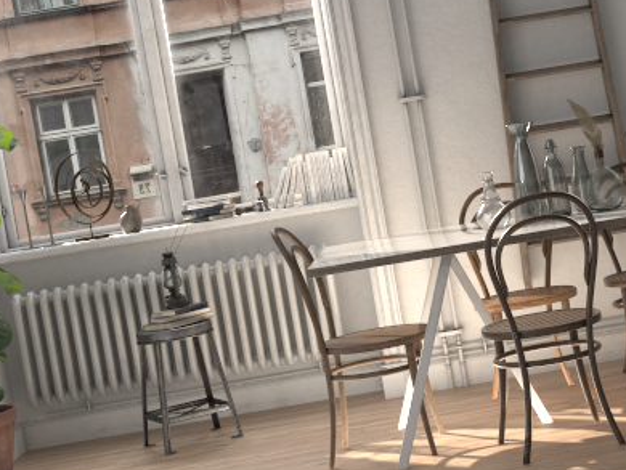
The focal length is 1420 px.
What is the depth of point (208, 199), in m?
6.885
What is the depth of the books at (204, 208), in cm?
688.7
